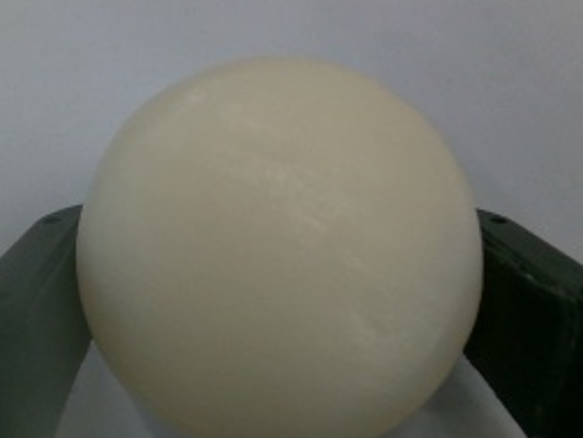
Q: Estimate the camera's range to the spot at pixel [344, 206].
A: Approximately 7 centimetres.
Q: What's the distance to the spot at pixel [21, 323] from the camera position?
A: About 6 centimetres from the camera.
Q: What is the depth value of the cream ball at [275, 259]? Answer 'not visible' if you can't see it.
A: Estimated at 7 centimetres.
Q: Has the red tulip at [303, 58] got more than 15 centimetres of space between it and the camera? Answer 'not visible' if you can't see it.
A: not visible
